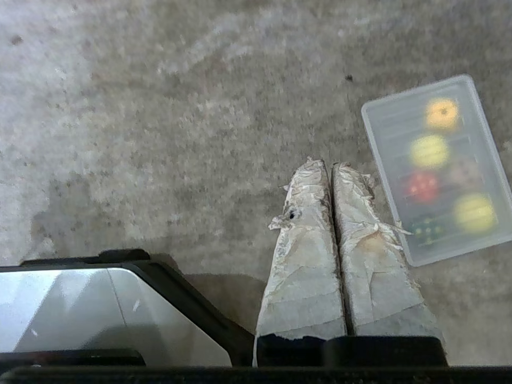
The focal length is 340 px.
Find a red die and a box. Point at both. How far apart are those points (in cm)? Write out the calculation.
Red die: pixel (422, 186), depth: about 56.7 cm
Box: pixel (377, 138), depth: about 56.2 cm
Offset in the image plane: about 10.8 cm
Depth offset = 56.7 - 56.2 = 0.5 cm
Total distance = sqrt(offset in the image plane^2 + depth offset^2) = sqrt(10.8^2 + 0.5^2) = 10.8 cm
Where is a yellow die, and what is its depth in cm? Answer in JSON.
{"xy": [441, 113], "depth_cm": 56.6}
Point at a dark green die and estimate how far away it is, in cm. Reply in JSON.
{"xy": [428, 230], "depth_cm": 56.1}
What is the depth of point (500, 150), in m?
0.618
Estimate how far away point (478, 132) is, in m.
0.548
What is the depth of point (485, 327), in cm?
60.1
